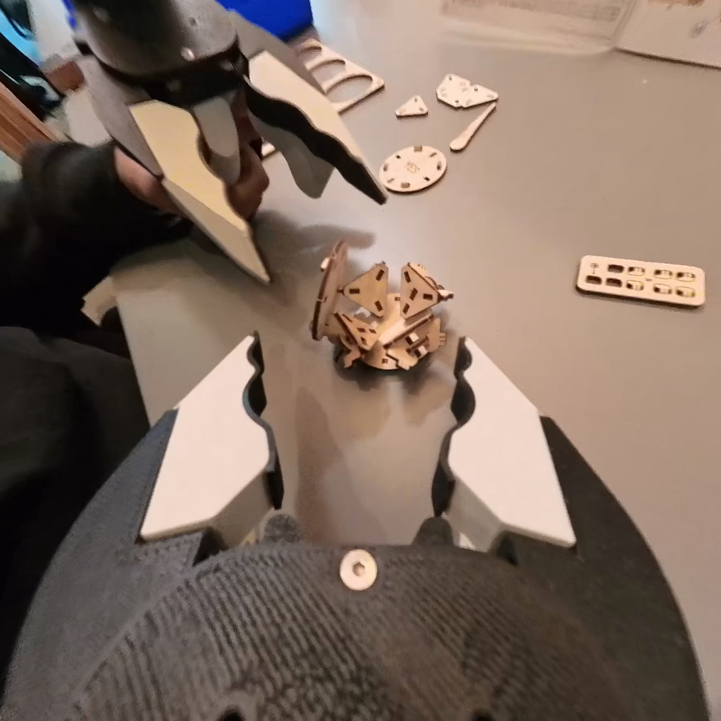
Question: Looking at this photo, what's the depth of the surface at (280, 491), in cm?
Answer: 8.1 cm

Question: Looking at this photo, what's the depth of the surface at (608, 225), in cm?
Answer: 18.3 cm

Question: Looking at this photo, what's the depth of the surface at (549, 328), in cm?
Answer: 16.4 cm

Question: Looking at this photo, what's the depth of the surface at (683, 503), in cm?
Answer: 12.2 cm

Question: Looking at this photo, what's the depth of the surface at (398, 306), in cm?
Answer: 17.8 cm

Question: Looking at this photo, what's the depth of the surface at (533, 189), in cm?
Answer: 20.8 cm

